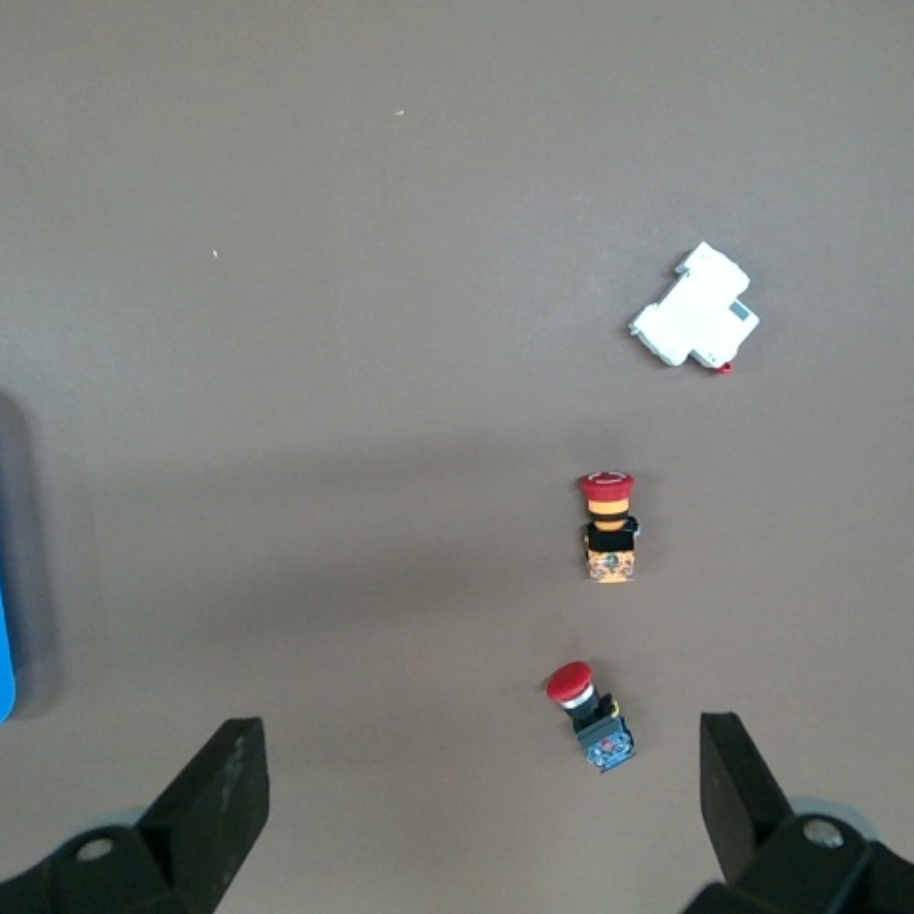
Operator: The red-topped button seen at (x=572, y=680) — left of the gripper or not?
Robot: Nope
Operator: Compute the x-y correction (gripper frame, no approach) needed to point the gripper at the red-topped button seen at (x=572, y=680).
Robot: To line the gripper up with the red-topped button seen at (x=572, y=680) in its own frame, it should move 44 millimetres to the right and 150 millimetres down.
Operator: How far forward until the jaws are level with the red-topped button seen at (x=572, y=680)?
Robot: The red-topped button seen at (x=572, y=680) is 374 millimetres ahead.
